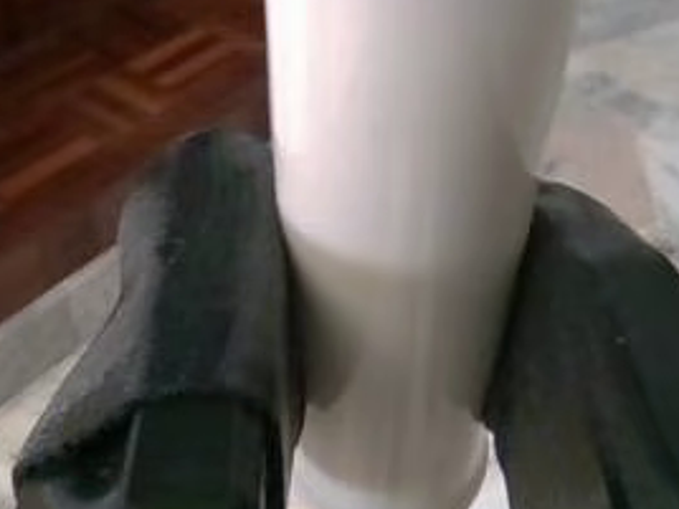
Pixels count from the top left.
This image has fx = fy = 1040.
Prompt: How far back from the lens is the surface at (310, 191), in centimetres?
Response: Roughly 7.7 cm.

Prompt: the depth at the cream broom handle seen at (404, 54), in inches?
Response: Around 2.6 in.

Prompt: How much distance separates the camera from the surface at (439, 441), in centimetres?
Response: The depth is 9.8 cm.

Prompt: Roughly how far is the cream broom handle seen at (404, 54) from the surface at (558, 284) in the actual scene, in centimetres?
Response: I'd say 2.4 cm.

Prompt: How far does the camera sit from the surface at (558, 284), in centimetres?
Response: I'd estimate 8.0 cm.

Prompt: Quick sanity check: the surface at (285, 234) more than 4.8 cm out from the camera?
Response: yes

